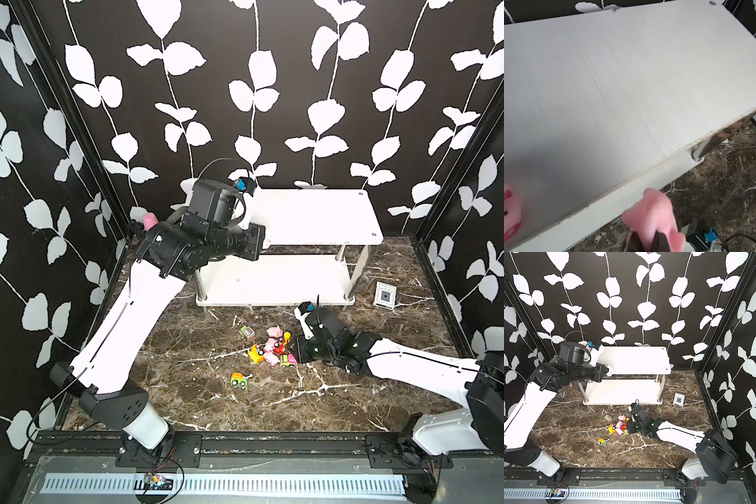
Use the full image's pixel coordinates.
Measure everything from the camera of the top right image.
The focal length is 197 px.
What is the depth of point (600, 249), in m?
0.431
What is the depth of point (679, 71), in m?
0.236
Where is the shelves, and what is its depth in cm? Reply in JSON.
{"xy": [617, 75], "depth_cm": 21.1}
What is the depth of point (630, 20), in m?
0.260
